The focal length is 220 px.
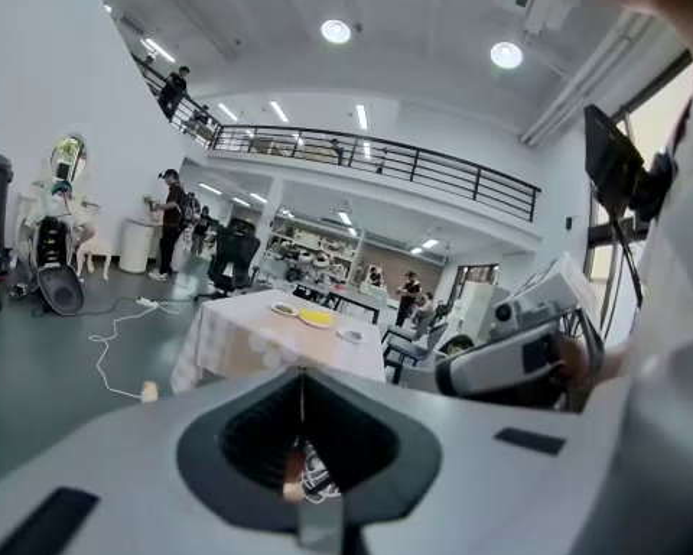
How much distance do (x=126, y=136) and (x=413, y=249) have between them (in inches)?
273.73

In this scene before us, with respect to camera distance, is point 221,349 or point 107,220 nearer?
point 221,349

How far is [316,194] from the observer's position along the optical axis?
4.616 m

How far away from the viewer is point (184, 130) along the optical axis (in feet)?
11.197

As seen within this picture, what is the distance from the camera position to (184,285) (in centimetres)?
252.2

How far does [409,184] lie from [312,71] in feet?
10.845

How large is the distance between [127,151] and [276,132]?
3407 mm

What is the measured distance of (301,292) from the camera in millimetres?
4266

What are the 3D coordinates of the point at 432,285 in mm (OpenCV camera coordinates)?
(2572, 252, 6490)

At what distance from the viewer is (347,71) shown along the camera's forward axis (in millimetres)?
3462

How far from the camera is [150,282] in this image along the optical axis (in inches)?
83.27

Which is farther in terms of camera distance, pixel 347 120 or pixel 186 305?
pixel 347 120

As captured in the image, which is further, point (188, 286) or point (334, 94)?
point (334, 94)

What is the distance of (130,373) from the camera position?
86.7 centimetres

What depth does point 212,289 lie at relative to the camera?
110.77 inches

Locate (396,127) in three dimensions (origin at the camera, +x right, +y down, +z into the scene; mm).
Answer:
(1154, -3083, 4003)

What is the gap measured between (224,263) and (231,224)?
0.456 metres

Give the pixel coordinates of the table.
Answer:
(264,334)
